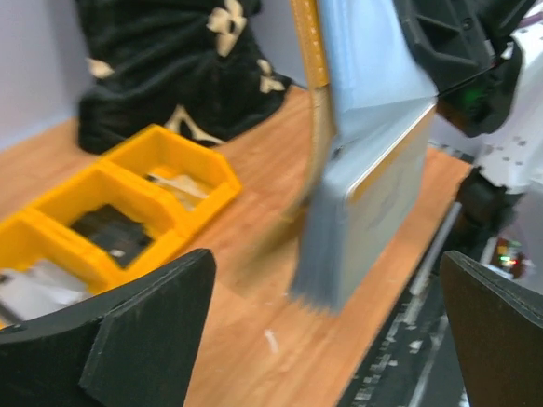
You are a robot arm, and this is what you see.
From the camera's point of view, is the pale cards @ (324, 257) more than 6.4 centimetres away?
yes
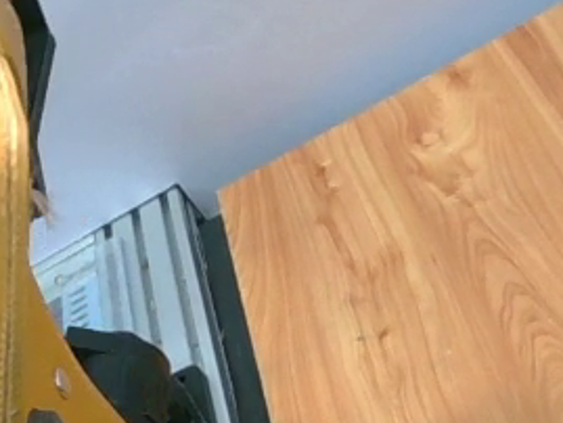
From the camera's point of view, is the spot at (78, 350) more than 40 centimetres away?
yes
